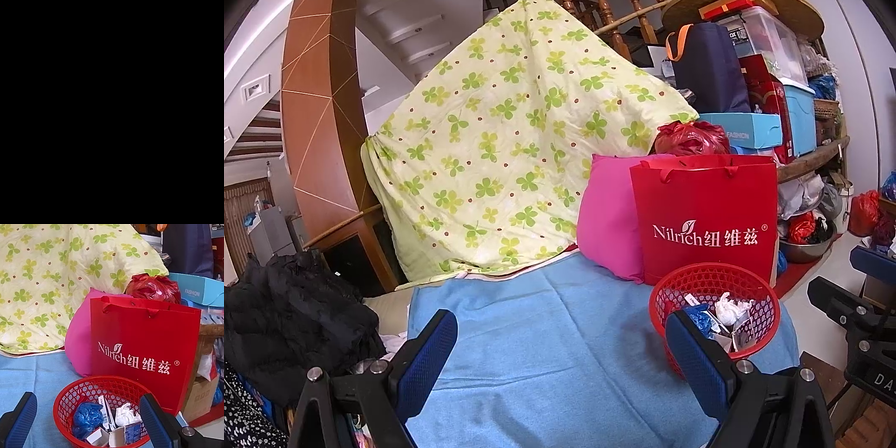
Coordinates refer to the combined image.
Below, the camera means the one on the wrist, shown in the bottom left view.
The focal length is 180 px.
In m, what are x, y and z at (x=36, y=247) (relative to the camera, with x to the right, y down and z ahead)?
(-0.506, -0.632, 1.085)

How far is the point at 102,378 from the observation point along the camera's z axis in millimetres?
480

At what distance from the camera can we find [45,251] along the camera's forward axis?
110.8 cm

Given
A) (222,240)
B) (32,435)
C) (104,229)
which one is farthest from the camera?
(104,229)

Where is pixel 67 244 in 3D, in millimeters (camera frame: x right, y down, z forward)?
(-291, -644, 1126)

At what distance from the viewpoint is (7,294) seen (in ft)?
3.541

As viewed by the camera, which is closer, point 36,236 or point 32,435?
point 32,435

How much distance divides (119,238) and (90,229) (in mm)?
219

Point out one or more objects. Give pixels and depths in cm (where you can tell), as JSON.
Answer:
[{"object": "round red plastic mesh basket", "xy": [80, 395]}, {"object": "bright pink cushion", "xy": [79, 341], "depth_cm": 73.2}, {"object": "crumpled blue plastic bag", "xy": [87, 416], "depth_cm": 36.6}, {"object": "yellow-green clover-print quilt", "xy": [39, 267], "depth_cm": 112.2}]

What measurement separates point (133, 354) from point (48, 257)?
99.7 centimetres

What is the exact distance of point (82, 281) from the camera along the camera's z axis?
1.004m

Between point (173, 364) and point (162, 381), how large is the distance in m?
0.059

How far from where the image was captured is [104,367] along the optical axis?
0.602 metres

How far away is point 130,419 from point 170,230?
82.4cm

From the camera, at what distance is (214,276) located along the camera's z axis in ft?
2.552

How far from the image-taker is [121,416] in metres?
0.416

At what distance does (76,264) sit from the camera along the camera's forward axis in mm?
973

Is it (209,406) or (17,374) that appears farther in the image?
(209,406)
